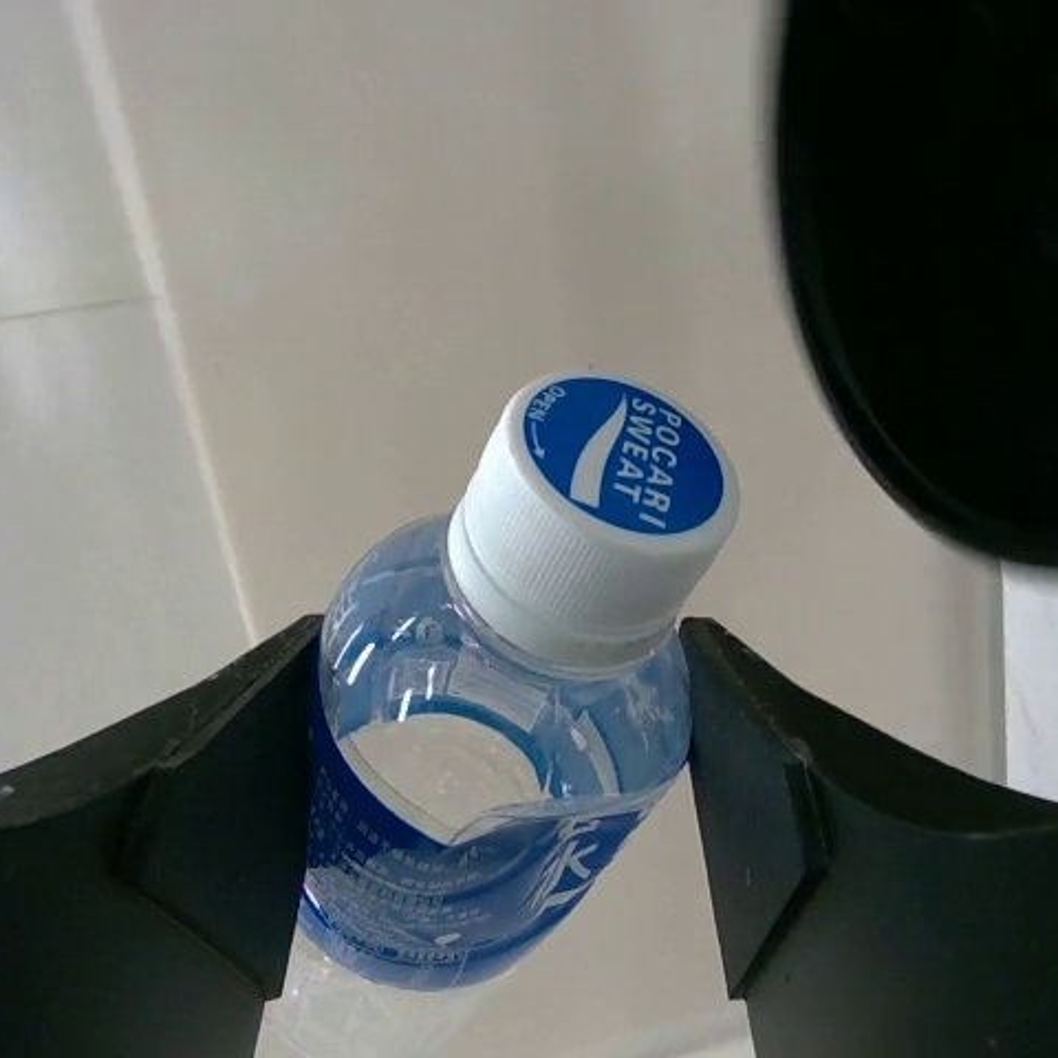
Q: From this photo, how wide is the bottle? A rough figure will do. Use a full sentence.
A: The bottle measures 57 mm across.
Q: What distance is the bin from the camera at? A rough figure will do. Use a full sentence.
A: The camera sees the bin at a depth of 317 mm.
